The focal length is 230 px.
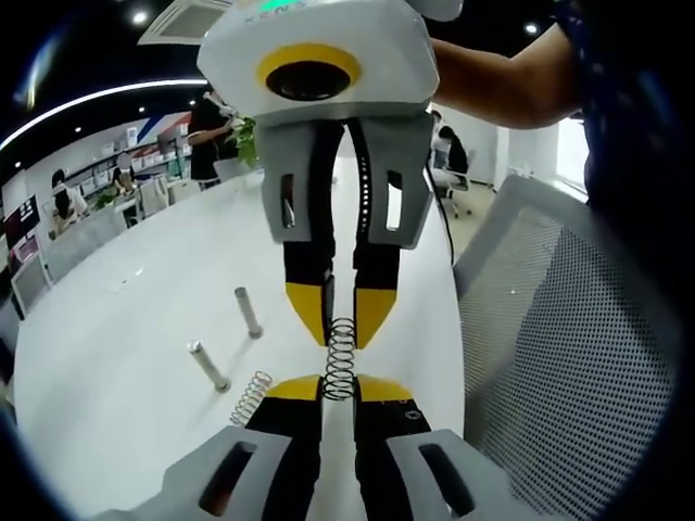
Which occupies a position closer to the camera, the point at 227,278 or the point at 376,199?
the point at 376,199

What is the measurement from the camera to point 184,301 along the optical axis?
270mm

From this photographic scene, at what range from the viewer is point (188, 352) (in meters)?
0.196

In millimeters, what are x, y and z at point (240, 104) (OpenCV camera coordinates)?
(-37, -59, 61)

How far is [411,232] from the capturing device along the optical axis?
10.2 centimetres

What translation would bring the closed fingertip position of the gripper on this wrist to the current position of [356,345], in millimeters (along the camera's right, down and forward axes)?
(4, -14, 14)

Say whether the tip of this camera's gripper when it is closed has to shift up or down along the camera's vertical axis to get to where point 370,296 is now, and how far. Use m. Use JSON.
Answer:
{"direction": "up", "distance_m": 0.045}

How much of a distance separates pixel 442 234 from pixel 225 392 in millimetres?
428

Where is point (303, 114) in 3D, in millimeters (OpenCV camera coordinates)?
(-17, -64, 79)

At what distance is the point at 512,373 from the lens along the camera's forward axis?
0.556 feet

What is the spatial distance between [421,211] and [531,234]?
8.39 inches

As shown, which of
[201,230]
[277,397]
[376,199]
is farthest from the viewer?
[201,230]

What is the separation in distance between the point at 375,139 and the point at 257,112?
5.1 centimetres

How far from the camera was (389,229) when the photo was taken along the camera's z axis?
0.338ft

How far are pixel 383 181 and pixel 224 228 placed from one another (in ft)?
1.689

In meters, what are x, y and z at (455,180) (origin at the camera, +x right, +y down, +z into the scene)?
(1.623, -1.293, 2.902)

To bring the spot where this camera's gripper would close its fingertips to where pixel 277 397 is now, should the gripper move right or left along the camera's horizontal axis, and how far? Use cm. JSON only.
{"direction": "left", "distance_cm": 3.0}

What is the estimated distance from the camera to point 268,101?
0.204 feet

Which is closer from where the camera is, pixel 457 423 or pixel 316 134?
pixel 316 134

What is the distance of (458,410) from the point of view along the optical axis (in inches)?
5.61

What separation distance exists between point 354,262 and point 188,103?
5.275m

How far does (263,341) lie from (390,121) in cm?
21.6

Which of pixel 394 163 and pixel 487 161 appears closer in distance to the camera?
pixel 394 163

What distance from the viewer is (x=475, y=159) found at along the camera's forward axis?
13.244ft

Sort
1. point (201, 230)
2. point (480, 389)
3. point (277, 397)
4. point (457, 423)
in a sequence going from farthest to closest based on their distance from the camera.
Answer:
point (201, 230)
point (480, 389)
point (457, 423)
point (277, 397)

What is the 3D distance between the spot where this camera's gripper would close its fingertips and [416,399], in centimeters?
8.2

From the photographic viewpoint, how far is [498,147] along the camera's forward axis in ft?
11.789
